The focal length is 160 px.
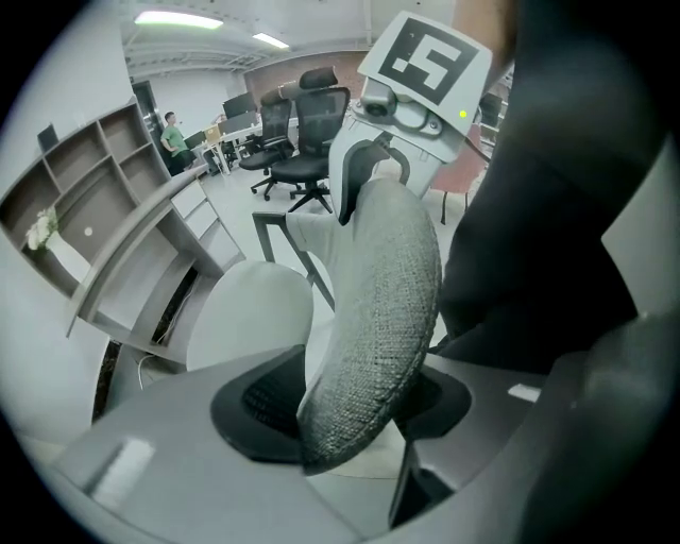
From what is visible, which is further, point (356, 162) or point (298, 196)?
point (298, 196)

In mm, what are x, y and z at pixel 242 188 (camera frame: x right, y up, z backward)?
(-1460, 1246, -2057)

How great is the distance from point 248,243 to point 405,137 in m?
1.483

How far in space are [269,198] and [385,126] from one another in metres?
1.991

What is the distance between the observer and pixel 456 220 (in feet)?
4.486

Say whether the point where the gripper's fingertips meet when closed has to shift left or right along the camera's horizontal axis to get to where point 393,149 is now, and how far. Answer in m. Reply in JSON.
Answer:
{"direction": "right", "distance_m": 0.043}

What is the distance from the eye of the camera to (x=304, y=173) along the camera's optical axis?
1066 millimetres

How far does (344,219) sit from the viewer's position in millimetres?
186

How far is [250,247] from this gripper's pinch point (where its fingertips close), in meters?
1.427

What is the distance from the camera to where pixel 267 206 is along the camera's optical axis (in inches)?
65.03

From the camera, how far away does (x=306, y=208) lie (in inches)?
59.73

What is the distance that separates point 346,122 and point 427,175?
0.322 ft

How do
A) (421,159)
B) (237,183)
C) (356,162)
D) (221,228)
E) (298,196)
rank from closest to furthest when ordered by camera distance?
(421,159) → (356,162) → (221,228) → (298,196) → (237,183)

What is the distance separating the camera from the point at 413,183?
0.131 m

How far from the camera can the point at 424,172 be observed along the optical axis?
0.121 metres

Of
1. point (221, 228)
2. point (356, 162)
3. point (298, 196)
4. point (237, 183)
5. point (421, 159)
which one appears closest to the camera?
point (421, 159)

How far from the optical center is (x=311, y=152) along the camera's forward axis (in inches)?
51.01

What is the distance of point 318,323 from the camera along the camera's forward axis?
0.919m

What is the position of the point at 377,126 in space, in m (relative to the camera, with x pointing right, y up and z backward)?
(0.036, 0.134, -0.117)

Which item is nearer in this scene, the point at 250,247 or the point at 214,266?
the point at 214,266

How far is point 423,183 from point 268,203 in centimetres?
193.4

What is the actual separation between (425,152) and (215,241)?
1172mm

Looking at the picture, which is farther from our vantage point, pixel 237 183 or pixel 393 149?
pixel 237 183

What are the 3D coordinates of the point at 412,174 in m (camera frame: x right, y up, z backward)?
(0.068, 0.089, -0.127)

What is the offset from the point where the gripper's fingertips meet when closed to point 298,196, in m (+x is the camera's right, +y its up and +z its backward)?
(-0.482, 0.913, -1.602)

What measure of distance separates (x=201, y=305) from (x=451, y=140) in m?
1.433
